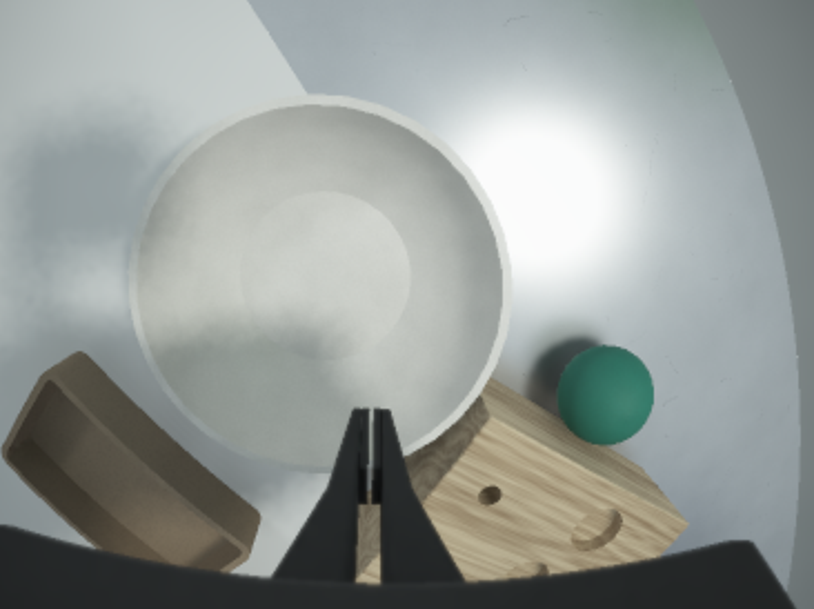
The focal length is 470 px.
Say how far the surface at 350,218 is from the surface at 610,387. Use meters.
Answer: Approx. 0.11 m
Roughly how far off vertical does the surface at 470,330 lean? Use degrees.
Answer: Approx. 27°
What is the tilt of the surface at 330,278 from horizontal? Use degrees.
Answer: Approx. 0°
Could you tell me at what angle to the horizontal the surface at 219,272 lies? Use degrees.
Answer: Approx. 40°
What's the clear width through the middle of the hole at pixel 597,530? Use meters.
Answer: Approx. 0.02 m
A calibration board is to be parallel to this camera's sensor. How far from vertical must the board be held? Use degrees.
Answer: Approx. 75°
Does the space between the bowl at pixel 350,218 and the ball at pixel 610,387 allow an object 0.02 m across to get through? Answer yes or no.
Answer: Yes
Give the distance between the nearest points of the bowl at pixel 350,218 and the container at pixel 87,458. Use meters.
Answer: Approx. 0.05 m
